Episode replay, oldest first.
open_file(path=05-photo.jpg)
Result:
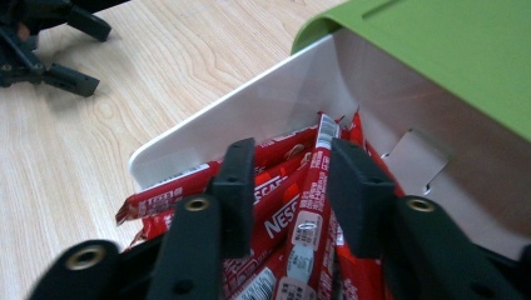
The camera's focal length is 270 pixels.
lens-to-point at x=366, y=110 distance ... 7 inches
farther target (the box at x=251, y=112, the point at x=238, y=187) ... the box at x=251, y=112
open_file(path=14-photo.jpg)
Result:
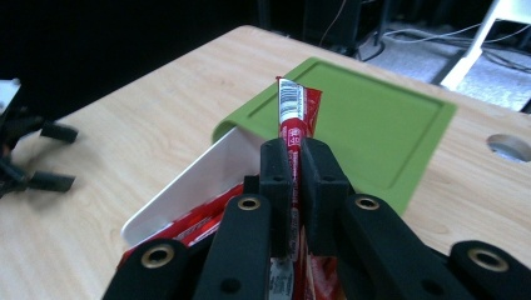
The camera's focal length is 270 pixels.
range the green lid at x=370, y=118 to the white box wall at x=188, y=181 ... 6 inches
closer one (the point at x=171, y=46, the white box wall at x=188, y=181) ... the white box wall at x=188, y=181
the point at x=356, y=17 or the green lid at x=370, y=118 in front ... the green lid at x=370, y=118
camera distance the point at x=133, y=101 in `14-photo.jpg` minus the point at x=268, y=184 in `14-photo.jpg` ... 15 inches
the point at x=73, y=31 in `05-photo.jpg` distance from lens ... 14 inches
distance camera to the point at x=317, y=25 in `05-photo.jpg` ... 5 inches
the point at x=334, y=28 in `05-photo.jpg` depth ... 5 inches
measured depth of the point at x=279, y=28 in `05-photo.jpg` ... 13 inches
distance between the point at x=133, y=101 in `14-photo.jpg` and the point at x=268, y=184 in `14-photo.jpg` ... 18 inches
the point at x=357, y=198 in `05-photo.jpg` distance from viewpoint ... 3 inches
